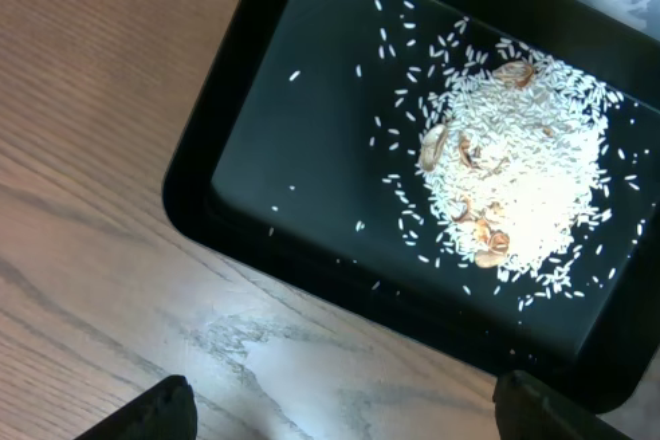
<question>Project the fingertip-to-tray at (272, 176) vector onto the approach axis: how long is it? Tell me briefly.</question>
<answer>0.174 metres more.</answer>
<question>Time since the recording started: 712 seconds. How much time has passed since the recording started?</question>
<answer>712 seconds have passed since the recording started.</answer>
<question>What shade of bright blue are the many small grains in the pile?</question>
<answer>They're white, not blue.</answer>
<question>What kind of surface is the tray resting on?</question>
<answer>The tray is resting on a wooden surface with visible grain.</answer>
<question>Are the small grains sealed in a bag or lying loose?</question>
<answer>They are lying loose, mostly in a heap with some scattered around it.</answer>
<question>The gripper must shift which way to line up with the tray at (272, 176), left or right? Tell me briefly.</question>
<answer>For the tray at (272, 176), it's left.</answer>
